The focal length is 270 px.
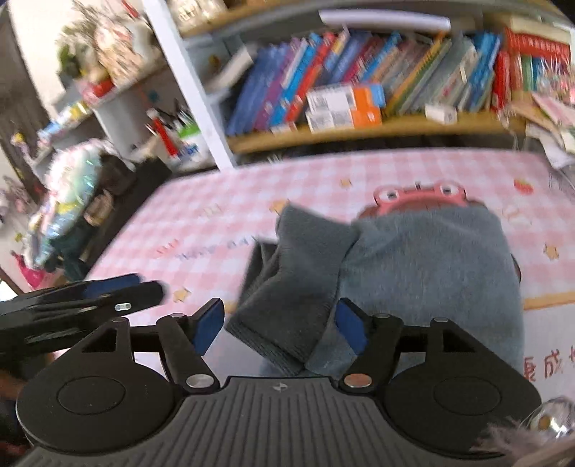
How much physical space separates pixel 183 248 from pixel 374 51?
0.500 m

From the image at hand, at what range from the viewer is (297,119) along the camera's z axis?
1.754ft

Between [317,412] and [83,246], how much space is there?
656mm

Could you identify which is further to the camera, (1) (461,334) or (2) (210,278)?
(2) (210,278)

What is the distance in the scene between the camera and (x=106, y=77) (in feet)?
1.706

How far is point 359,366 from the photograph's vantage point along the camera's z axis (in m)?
0.062

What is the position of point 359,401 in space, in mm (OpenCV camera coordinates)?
(18, 36, 50)

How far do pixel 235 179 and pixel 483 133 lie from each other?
1.744 ft

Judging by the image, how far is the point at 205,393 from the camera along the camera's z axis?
0.053 metres

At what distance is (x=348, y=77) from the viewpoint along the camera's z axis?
0.449 meters

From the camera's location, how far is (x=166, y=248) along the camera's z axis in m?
0.431

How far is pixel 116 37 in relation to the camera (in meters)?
0.377

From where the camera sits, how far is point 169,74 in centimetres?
72.1

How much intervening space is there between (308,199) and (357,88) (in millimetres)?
232

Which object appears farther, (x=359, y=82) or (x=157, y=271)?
(x=359, y=82)

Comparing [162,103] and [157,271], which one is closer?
[157,271]

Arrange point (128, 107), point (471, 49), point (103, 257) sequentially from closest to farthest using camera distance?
point (471, 49), point (103, 257), point (128, 107)

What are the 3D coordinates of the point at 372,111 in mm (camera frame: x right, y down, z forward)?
(173, -238, 436)

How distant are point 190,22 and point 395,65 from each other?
40.5 centimetres

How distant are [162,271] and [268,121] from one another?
395mm

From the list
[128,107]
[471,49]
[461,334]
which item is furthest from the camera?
[128,107]

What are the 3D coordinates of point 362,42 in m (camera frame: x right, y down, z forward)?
(0.158, -0.372, 0.389)

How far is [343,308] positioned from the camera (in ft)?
0.376
